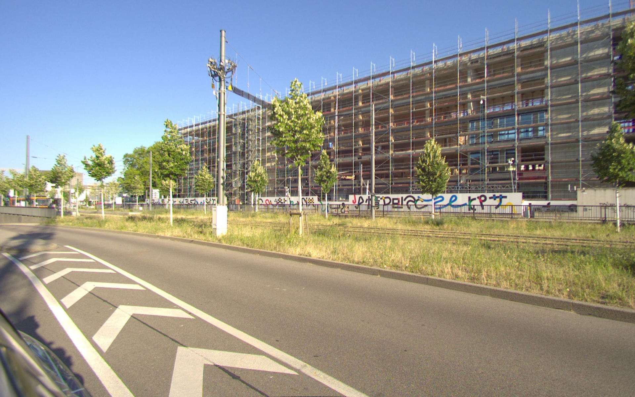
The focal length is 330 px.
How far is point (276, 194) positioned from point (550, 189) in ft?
140

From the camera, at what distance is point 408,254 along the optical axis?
8776 mm

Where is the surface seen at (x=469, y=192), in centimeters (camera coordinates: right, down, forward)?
(1993, -67, 4182)

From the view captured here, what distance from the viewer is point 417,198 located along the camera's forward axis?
3881 cm

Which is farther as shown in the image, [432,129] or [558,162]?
[432,129]

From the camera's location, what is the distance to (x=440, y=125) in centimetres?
4434

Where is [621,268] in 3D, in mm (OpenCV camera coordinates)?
(6012, 1340, 6421)

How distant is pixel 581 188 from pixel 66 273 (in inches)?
1519

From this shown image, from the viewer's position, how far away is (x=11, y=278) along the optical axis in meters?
6.63

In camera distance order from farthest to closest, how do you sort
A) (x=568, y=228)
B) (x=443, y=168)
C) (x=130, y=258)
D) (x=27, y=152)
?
(x=27, y=152)
(x=443, y=168)
(x=568, y=228)
(x=130, y=258)

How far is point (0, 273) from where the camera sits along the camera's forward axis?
7.24 meters

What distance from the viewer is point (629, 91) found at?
7.19 metres

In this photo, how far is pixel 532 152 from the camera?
1678 inches

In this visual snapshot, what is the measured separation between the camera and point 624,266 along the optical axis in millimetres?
6951

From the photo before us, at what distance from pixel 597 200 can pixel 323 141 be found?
98.7 ft

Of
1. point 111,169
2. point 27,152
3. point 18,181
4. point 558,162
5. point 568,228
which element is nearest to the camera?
point 568,228

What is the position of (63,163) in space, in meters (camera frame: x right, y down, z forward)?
(-23.57, -3.09, 31.28)

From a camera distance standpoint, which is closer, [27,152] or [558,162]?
[558,162]

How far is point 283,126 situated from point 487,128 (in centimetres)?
3625

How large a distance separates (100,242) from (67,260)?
15.6ft

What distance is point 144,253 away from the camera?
9.89 metres

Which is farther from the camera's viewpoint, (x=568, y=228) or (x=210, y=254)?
(x=568, y=228)

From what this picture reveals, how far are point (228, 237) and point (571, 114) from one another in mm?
40300
